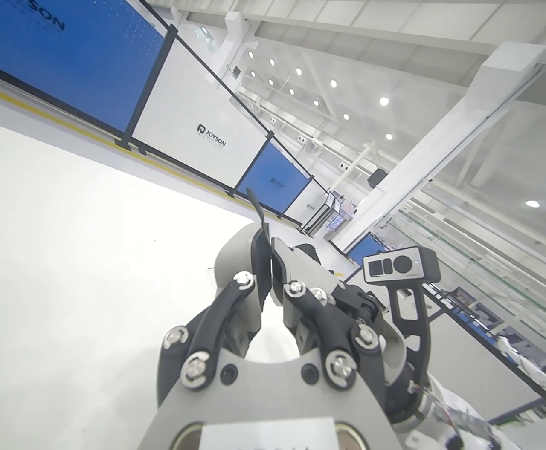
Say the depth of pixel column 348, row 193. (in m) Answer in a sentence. In camera coordinates, pixel column 348, row 193 has a depth of 4.533 m.
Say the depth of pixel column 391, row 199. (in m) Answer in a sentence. In camera coordinates, pixel column 391, row 199 has a depth of 2.622 m.
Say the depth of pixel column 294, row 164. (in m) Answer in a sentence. In camera coordinates, pixel column 294, row 164 has a depth of 2.857 m.
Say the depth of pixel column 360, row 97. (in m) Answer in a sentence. In camera coordinates, pixel column 360, row 97 has a depth of 3.644 m.
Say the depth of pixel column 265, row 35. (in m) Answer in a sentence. In camera coordinates, pixel column 265, row 35 has a depth of 4.272 m.
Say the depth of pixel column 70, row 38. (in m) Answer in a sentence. In camera coordinates, pixel column 70, row 38 has a depth of 1.255 m.
